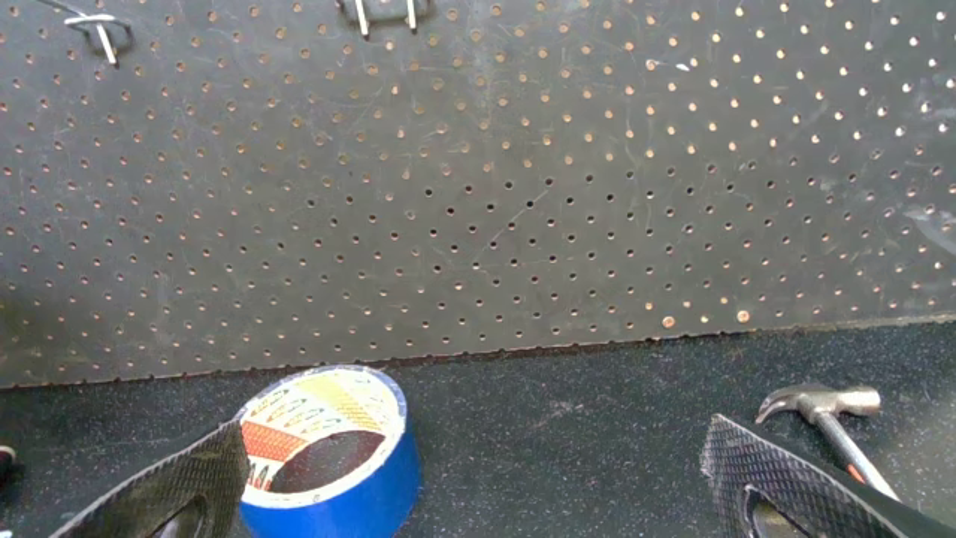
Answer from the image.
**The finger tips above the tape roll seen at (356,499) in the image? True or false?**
True.

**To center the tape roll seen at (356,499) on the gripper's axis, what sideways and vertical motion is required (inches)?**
You'd move 2.1in to the left and 4.5in down.

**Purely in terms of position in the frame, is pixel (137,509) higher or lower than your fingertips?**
In the frame, pixel (137,509) appears lower than the fingertips.

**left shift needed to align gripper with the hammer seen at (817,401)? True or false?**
false

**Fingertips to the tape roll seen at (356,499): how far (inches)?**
5.7in away.

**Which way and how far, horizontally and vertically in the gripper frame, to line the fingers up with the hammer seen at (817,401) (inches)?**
Shift 7.4in to the right and 4.6in down.

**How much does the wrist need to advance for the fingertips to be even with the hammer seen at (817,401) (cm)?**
The hammer seen at (817,401) is 13.3cm ahead.

